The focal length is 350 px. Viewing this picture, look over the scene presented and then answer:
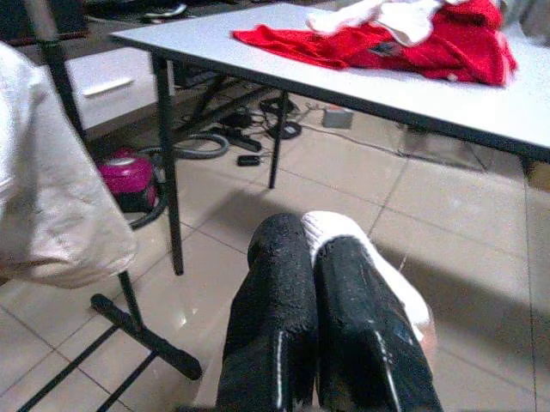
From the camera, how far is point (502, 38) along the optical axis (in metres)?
0.572

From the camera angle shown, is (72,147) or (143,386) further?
(143,386)

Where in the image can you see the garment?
(360, 257)

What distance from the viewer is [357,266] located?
7.1 centimetres

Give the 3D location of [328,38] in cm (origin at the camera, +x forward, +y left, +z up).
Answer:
(59.5, -8.9, 28.8)

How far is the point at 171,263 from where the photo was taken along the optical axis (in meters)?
1.107

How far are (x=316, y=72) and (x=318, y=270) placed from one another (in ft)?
1.731

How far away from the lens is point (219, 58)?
22.23 inches

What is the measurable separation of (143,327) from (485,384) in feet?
2.849

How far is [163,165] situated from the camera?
843mm

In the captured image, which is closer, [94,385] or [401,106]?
[401,106]

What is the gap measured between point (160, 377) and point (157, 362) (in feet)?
0.123

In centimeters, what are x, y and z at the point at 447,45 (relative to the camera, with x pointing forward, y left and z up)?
(55.1, -27.1, 25.5)

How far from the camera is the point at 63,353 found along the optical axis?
0.852 m

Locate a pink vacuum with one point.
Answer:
(129, 175)

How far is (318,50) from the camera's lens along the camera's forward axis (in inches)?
23.62

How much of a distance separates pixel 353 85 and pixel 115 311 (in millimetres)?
807

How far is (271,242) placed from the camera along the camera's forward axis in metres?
0.076

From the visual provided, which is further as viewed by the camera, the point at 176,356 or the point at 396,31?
the point at 176,356
